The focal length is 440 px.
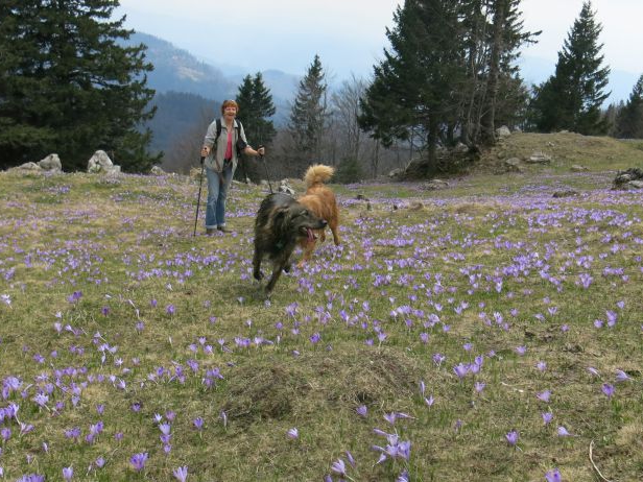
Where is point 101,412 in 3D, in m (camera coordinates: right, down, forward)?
(-2.28, 1.78, 4.58)

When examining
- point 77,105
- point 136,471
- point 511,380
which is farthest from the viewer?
point 77,105

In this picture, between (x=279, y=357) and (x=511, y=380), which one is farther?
(x=279, y=357)

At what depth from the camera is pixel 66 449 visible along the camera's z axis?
13.4 feet

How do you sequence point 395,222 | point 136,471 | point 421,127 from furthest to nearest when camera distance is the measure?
1. point 421,127
2. point 395,222
3. point 136,471

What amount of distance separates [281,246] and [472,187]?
2612 cm

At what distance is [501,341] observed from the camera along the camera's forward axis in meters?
5.67

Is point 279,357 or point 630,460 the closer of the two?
point 630,460

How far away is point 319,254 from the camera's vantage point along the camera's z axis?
11.4 metres

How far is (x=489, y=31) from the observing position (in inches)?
1535

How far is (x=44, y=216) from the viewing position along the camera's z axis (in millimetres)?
17600

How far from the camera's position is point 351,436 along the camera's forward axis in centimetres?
388

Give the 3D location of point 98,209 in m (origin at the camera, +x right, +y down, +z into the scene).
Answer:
(-9.76, -1.39, 19.33)

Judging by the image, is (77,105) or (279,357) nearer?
(279,357)

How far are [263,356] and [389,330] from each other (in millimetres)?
1858

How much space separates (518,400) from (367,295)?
396cm

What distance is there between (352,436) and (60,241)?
1327 cm

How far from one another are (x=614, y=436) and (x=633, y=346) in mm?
2074

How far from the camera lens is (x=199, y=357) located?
5836mm

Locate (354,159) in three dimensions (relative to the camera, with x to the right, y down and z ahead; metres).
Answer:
(4.03, -10.04, 53.95)

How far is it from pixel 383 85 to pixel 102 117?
1063 inches

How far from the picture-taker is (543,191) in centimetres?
2427

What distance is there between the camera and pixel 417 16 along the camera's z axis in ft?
137
